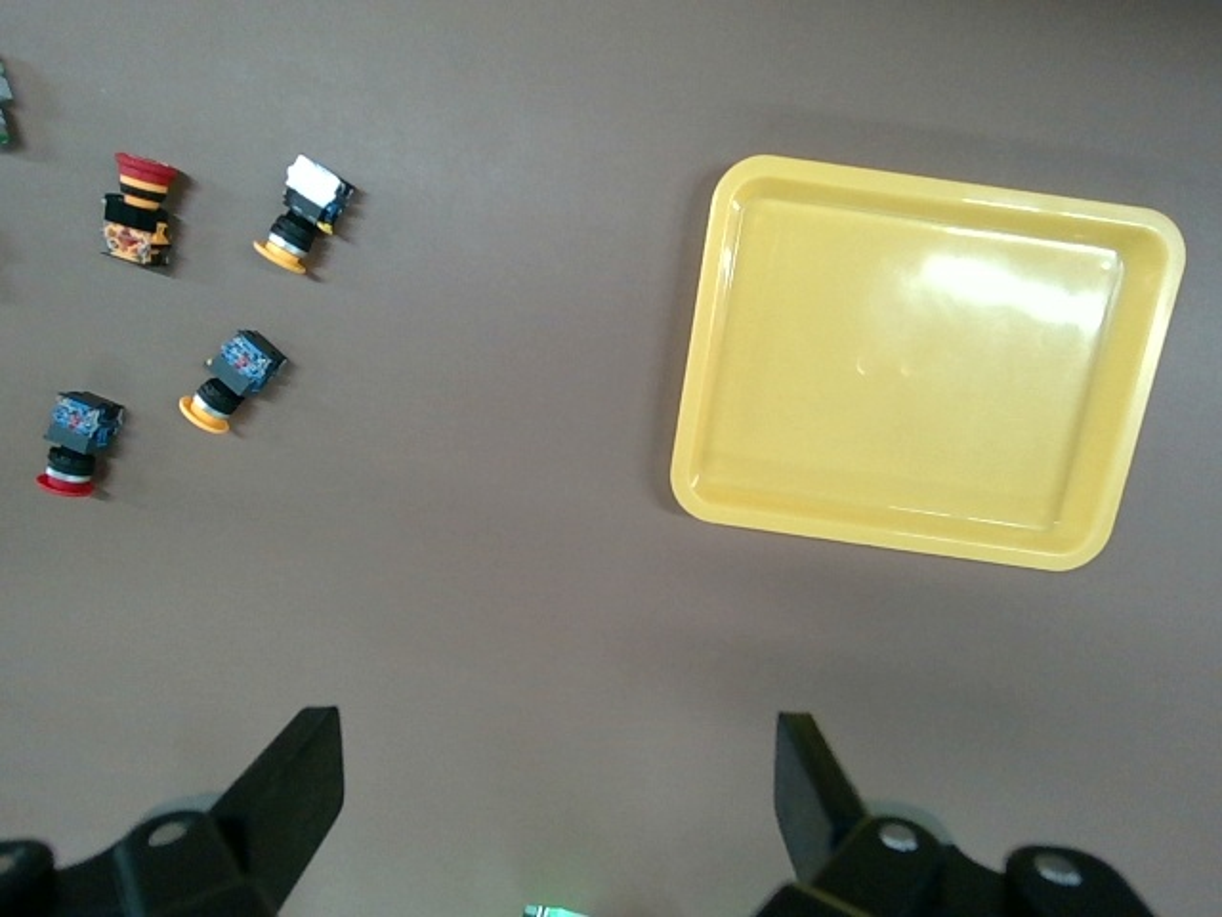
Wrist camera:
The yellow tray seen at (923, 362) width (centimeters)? about 32.9 cm
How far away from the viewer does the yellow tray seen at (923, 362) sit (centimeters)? about 55.5 cm
